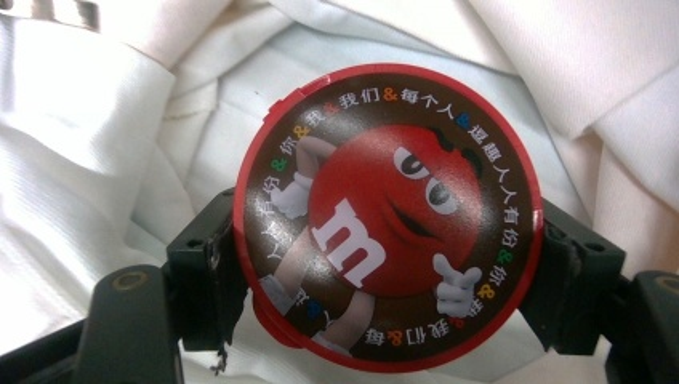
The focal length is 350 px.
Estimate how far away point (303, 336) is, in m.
0.075
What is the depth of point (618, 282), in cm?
6.7
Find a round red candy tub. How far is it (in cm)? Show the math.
Pixel: (388, 216)
Edge pixels: (234, 218), (542, 218)
Span in the image = 542 - 234 = 308 px
Real span: about 6.7 cm
Depth = focal length * real span / span in the image = 350 * 6.7 / 308 = 7.6 cm
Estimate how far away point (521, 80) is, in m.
0.170
